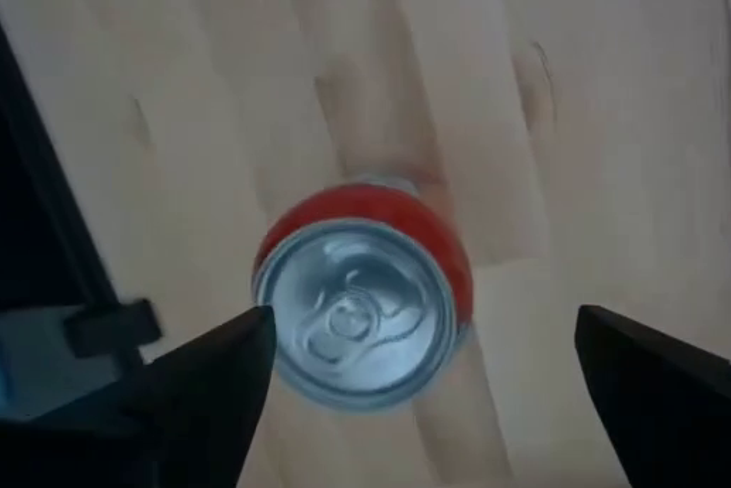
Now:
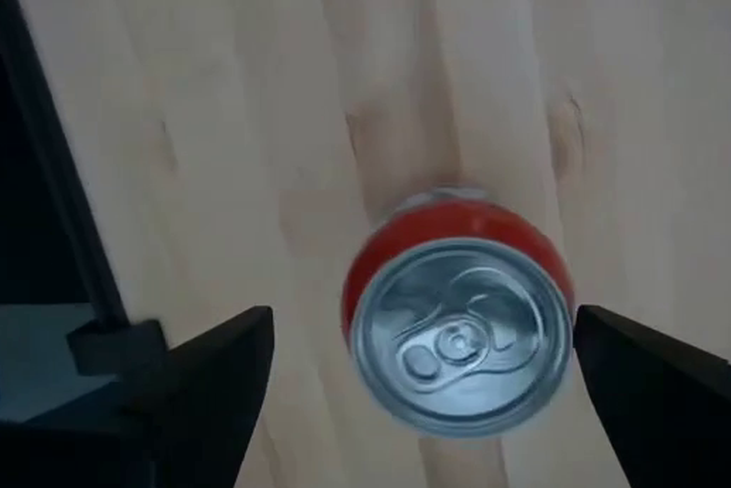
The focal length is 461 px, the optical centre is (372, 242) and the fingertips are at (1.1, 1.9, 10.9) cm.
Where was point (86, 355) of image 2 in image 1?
[81, 339]
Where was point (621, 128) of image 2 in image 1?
[589, 72]
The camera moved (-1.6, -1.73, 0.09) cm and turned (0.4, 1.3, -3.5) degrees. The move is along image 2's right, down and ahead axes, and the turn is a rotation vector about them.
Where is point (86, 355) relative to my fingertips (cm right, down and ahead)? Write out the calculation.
In image 1: (81, 339)
Lens distortion: small
Without the rotation = (81, 339) rotated by (-0.4, -1.3, 3.5) degrees = (60, 325)
Parallax in y = 325 - 355 = -30 px
Pixels from centre = 325 - 242 = 83 px
Depth = (focal length · move down - pixels from centre · move ahead) / parallax = (461 · (-1.73) - 83 · 0.09) / (-30) = (-797.53 - 7.47) / (-30) = -805 / (-30) = 26.8 cm
Right of the camera ≈ -16.8 cm
Down from the camera ≈ 6.6 cm
From the fingertips = (right, down, depth) - fingertips = (-16.8, 6.6, 26.8) - (1.1, 1.9, 10.9) = (-17.9, 4.7, 15.9) cm
Is that point where the fingertips would close? no
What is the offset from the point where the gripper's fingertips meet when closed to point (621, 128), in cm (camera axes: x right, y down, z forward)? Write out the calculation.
In image 1: (589, 72)
Lens distortion: small
Without the rotation = (589, 72) rotated by (-0.4, -1.3, 3.5) degrees = (586, 90)
Parallax in y = 90 - 128 = -38 px
Pixels from centre = 90 - 242 = -152 px
Depth = (focal length · move down - pixels from centre · move ahead) / parallax = (461 · (-1.73) - (-152) · 0.09) / (-38) = (-797.53 - (-13.68)) / (-38) = -783.85 / (-38) = 20.6 cm
Right of the camera ≈ 11.3 cm
Down from the camera ≈ -5.2 cm
From the fingertips = (right, down, depth) - fingertips = (11.3, -5.2, 20.6) - (1.1, 1.9, 10.9) = (10.2, -7.1, 9.7) cm
Is that point where the fingertips would close? no
